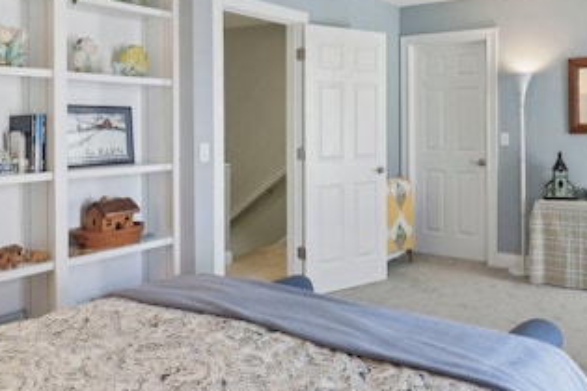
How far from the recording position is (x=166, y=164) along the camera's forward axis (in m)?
3.64

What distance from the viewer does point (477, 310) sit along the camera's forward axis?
4077 mm

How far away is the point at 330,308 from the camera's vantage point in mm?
2013

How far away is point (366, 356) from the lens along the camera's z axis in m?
1.65

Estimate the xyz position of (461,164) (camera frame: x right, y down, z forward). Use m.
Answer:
(1.55, -0.29, 5.41)

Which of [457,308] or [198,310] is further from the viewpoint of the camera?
[457,308]

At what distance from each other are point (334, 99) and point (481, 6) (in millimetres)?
1727

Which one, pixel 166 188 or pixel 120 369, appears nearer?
pixel 120 369

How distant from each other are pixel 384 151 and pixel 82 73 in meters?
2.59

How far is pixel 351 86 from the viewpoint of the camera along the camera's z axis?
463cm

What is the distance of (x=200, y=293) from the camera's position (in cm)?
219

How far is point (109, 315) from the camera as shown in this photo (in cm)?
206

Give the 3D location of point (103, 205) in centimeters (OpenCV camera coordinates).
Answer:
(-104, 4, 339)

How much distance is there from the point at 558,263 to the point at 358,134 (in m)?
1.82

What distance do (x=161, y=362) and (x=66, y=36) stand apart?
6.74 feet

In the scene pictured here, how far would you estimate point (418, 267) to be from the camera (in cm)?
530

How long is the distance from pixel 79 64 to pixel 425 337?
2.41 m

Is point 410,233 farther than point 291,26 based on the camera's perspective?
Yes

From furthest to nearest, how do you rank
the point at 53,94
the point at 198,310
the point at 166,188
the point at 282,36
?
1. the point at 282,36
2. the point at 166,188
3. the point at 53,94
4. the point at 198,310

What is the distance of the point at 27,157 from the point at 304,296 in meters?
1.72

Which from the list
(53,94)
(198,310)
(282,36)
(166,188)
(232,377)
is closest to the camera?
(232,377)

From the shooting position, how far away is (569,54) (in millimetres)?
4673

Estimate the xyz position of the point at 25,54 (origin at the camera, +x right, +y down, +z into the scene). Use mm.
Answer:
(-1365, -727, 3086)
